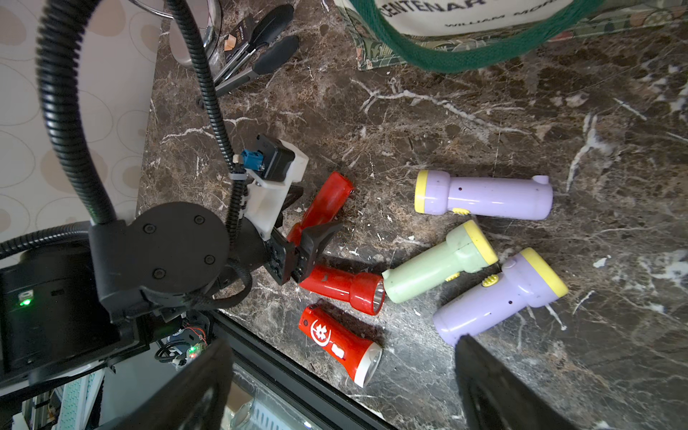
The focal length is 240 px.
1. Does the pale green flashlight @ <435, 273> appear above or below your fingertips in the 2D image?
above
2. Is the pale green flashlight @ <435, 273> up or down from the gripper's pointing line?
down
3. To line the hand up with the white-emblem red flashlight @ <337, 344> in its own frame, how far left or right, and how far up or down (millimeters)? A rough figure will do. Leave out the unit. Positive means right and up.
[-9, -189]
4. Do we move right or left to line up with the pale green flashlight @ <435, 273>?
right
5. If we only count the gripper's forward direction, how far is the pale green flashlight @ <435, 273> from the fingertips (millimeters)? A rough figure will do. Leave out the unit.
141
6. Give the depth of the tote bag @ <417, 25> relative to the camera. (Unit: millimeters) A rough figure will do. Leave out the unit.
184
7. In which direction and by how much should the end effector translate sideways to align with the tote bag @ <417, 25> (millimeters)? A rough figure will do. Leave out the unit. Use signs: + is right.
55
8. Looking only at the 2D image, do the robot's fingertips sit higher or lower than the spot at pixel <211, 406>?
higher
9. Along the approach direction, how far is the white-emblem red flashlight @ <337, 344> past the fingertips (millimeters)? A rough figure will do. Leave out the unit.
143
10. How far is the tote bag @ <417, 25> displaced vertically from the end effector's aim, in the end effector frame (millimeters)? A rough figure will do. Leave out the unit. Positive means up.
125
